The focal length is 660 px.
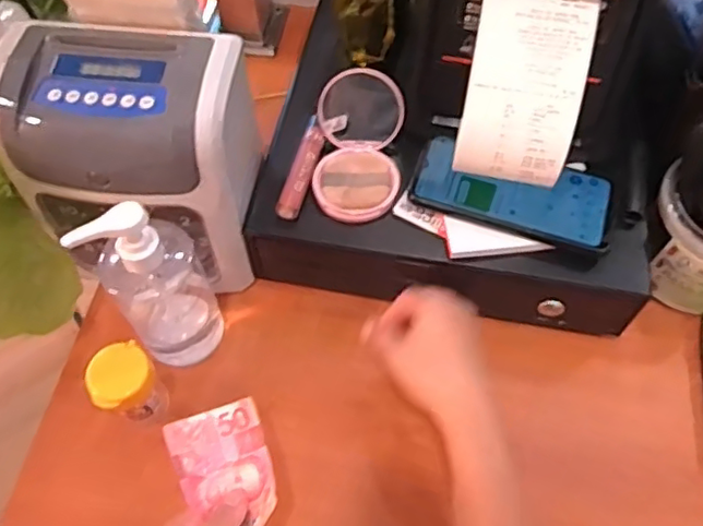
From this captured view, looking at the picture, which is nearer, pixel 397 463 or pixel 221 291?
pixel 397 463

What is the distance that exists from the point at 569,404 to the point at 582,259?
0.405ft

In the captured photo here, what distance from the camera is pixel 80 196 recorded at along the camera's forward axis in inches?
20.40

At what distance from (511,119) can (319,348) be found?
25.7cm

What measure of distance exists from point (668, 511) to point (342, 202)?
1.153 feet

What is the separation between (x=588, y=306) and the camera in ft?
1.791

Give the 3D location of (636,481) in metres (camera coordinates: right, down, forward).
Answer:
(0.225, 0.172, 0.521)

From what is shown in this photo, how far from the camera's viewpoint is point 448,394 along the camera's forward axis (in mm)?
438

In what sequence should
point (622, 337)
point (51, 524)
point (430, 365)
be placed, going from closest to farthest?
point (430, 365), point (51, 524), point (622, 337)

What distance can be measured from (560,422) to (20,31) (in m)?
0.520

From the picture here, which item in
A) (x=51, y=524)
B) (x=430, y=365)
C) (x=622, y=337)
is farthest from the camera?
(x=622, y=337)

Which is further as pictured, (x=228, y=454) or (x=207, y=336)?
(x=207, y=336)

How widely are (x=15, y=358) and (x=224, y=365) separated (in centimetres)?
122.5

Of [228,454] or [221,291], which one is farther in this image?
[221,291]

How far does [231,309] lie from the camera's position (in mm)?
609

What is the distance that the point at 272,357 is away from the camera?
58.5 cm

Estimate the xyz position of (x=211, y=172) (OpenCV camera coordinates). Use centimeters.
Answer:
(-10.2, -6.6, 47.8)

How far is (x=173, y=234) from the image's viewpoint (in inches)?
19.29

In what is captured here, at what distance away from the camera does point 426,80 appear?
0.531 meters

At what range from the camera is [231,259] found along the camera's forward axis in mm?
567

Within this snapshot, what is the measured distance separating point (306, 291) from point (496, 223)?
195 millimetres

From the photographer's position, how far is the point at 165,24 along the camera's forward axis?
0.505 meters

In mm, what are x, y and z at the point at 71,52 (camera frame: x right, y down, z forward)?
(-206, -155, 480)
